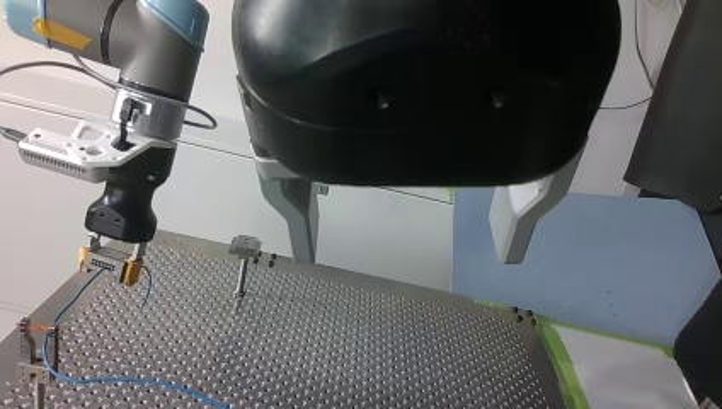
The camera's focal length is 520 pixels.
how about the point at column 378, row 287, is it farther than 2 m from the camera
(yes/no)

No.

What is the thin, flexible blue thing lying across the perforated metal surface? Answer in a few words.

A blue cable

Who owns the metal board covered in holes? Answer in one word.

Unknown

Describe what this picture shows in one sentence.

A robot arm with a black gripper holds a connector-like part with a blue cable above a perforated metal board, while the camera's own black gripper with two grey fingers hangs in the foreground.

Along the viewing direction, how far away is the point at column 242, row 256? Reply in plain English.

From the lens, the point at column 242, row 256 is about 0.80 m away.

